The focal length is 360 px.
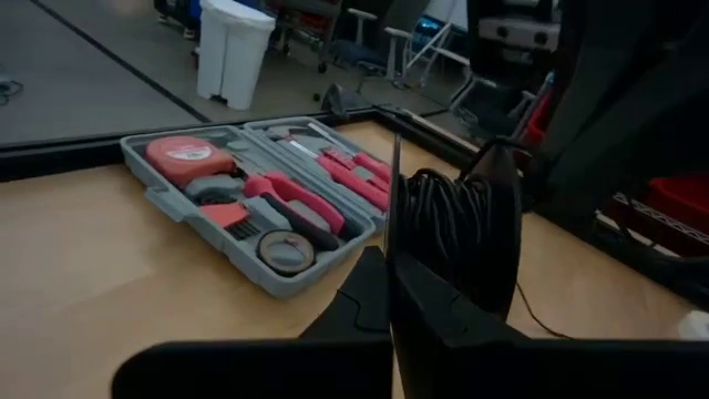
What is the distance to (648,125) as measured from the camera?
0.339 feet

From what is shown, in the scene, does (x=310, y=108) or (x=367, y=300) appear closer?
(x=367, y=300)

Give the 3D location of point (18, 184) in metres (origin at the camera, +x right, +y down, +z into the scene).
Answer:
(-0.241, -0.013, 0.252)

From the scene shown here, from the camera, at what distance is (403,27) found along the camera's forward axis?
2.873 meters

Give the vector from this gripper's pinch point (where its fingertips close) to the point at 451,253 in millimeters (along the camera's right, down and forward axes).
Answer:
(20, -3, 6)

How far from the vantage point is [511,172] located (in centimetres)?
11.6

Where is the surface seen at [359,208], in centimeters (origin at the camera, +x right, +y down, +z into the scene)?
(0.3, 0.6, 33.8)

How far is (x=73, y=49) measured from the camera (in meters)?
2.453

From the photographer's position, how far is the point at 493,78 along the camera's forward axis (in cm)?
19.5

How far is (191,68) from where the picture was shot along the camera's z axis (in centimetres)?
289.4

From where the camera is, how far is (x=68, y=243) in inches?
8.93

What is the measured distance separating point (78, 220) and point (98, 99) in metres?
2.256

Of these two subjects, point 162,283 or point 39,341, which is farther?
point 162,283

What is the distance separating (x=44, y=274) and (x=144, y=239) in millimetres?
57

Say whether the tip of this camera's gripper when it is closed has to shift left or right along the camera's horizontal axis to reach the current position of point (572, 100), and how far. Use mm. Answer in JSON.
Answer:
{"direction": "right", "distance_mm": 60}

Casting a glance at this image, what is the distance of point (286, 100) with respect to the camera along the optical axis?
2.999 metres

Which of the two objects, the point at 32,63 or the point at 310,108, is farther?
the point at 310,108

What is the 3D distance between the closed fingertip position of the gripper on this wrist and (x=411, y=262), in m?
0.017

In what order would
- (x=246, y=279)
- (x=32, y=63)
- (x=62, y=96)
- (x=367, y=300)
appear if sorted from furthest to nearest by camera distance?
(x=32, y=63)
(x=62, y=96)
(x=246, y=279)
(x=367, y=300)

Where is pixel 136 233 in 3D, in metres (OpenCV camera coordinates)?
(-0.156, 0.022, 0.252)

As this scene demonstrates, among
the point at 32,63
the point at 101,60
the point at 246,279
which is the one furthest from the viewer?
the point at 101,60

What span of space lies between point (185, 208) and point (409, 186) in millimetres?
184

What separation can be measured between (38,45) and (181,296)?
3.057 metres

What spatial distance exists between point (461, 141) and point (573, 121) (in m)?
0.598

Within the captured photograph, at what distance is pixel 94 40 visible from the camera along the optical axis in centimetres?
270.4

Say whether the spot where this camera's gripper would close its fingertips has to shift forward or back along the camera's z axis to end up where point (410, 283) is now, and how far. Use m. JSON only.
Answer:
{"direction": "back", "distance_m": 0.029}

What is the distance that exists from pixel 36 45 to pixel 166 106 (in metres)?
1.001
